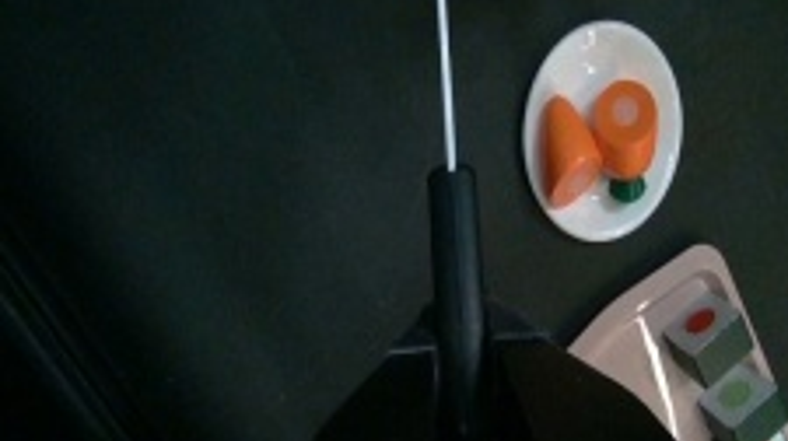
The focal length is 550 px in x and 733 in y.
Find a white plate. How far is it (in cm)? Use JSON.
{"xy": [590, 61], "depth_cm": 31.5}
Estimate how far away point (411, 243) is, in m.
0.332
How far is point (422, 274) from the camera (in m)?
0.336
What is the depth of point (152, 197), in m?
0.317
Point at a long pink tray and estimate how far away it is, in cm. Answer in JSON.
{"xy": [625, 341], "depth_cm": 35.1}
